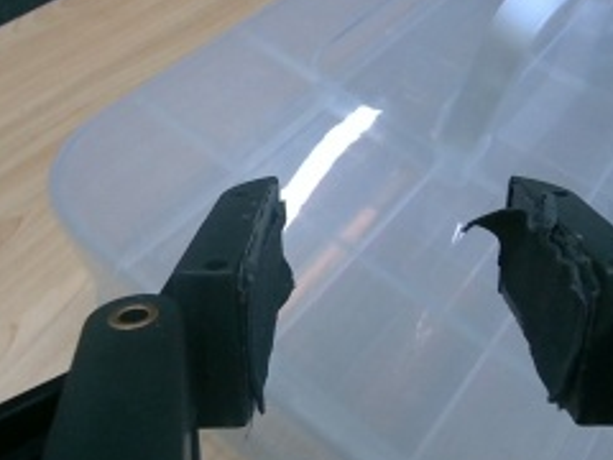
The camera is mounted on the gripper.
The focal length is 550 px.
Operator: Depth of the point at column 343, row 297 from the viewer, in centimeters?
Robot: Around 33.6 cm
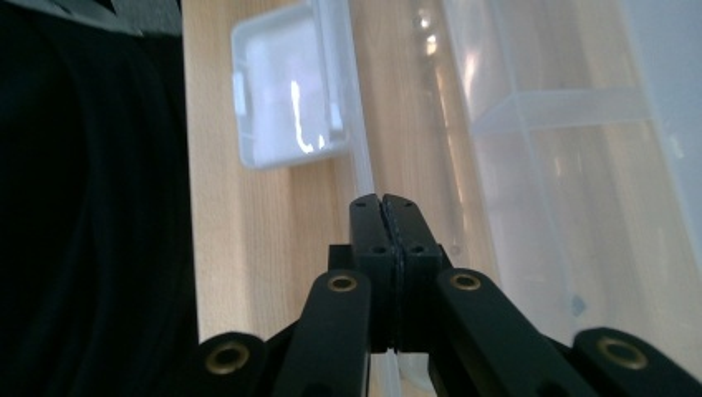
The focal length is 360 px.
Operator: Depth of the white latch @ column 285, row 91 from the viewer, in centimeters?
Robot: Around 15.9 cm
